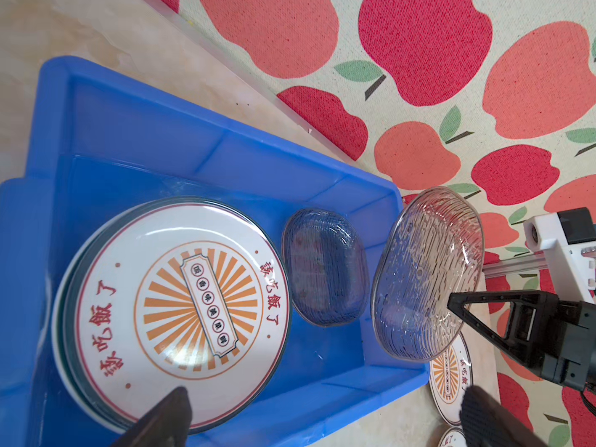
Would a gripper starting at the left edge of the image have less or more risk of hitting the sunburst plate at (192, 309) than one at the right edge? More
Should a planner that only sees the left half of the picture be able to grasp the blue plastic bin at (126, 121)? Yes
